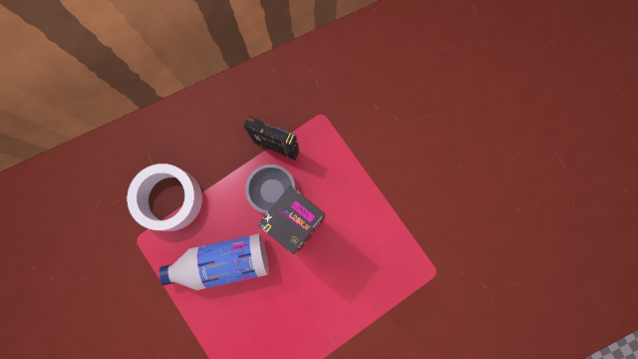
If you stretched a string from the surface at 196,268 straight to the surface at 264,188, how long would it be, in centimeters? 17 cm
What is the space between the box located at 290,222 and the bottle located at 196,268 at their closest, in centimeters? 2 cm
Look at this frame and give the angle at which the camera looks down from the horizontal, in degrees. 82 deg
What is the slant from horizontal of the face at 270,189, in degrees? 0 deg
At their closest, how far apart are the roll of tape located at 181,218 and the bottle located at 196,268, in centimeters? 4 cm
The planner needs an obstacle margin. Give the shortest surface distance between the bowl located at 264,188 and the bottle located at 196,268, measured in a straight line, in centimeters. 3 cm
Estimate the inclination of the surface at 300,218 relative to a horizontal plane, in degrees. 0 deg
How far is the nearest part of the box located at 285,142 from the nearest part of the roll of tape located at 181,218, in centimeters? 12 cm
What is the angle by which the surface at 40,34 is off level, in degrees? 90 deg
